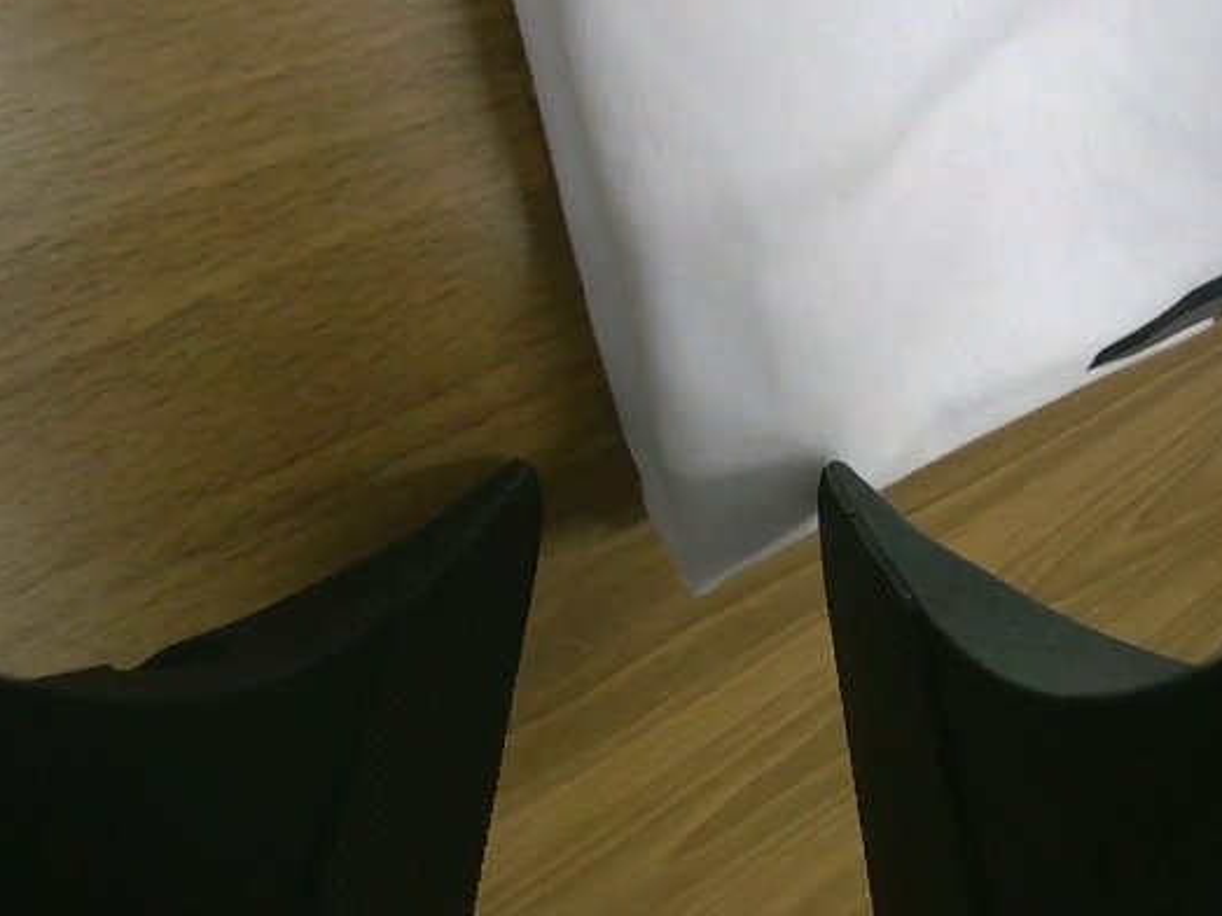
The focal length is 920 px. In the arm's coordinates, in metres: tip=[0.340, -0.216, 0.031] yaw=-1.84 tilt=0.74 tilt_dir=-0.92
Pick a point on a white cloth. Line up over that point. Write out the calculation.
White cloth: pixel (926, 85)
Spot straight below the gripper: (672, 481)
Gap right in the image ≈ 0.036 m
Gap up in the image ≈ 0.062 m
Image right, in the arm's axes = (cos(yaw), sin(yaw)) = (cos(-1.84), sin(-1.84)) = (-0.266, -0.964)
Image up, in the arm's axes = (-sin(yaw), cos(yaw)) = (0.964, -0.266)
Move = gap right × image right + gap up × image up = 0.036 × (-0.266, -0.964) + 0.062 × (0.964, -0.266) = (0.050, -0.051) m
Target = tip + move = (0.340, -0.216) + (0.050, -0.051) = (0.390, -0.267) m
Distance to move = √(0.050² + (-0.051)²) = 0.071 m
Lined up before moving (within 0.02 m)? 0.071 ≥ 0.02, so no
